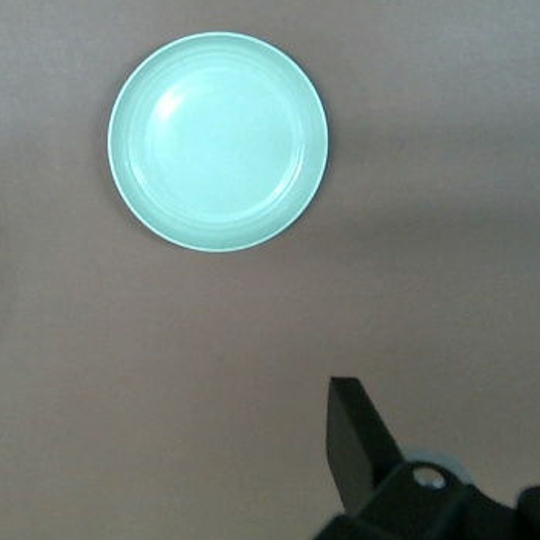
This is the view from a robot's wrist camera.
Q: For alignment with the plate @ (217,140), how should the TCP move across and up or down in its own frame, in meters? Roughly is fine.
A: 0.03 meters right, then 0.07 meters up
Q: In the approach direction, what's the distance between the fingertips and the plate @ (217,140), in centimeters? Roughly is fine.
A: 40 centimeters
